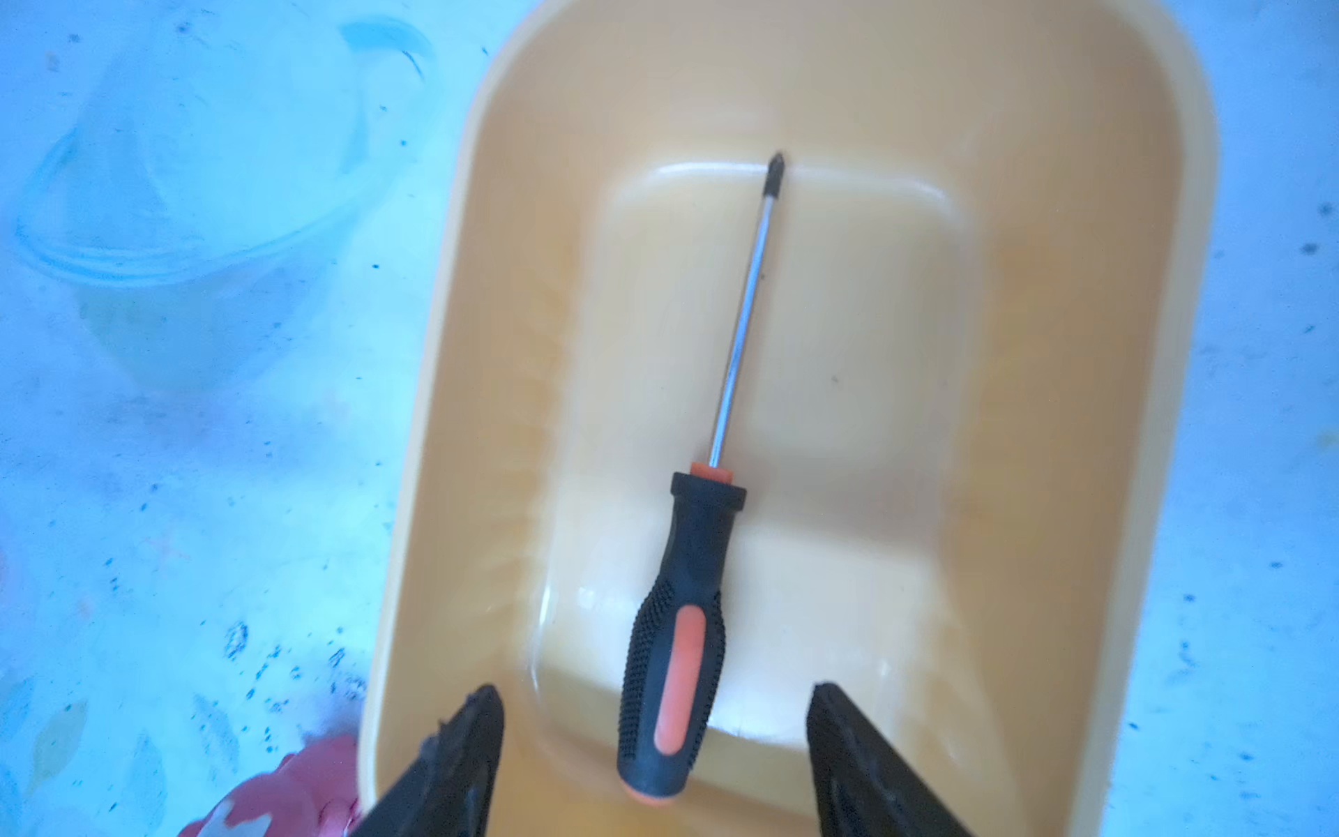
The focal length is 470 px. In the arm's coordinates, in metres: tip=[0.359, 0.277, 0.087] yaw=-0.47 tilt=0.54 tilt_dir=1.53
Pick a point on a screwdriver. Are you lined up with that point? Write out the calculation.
Screwdriver: pixel (676, 649)
Going straight down, the gripper lands at: (694, 615)
Offset right in the picture ≈ -0.005 m
Offset up in the picture ≈ -0.008 m
Picture right, in the arm's axes = (cos(yaw), sin(yaw)) = (cos(-0.47), sin(-0.47)) = (0.892, -0.453)
Picture up, in the arm's axes = (-sin(yaw), cos(yaw)) = (0.453, 0.892)
Move = offset right × picture right + offset up × picture up = -0.005 × (0.892, -0.453) + (-0.008) × (0.453, 0.892) = (-0.008, -0.005) m
Goal = tip + move = (0.359, 0.277) + (-0.008, -0.005) = (0.351, 0.272) m
Distance to move = √((-0.008)² + (-0.005)²) = 0.009 m
Lined up (within 0.02 m)? 0.009 < 0.02, so yes
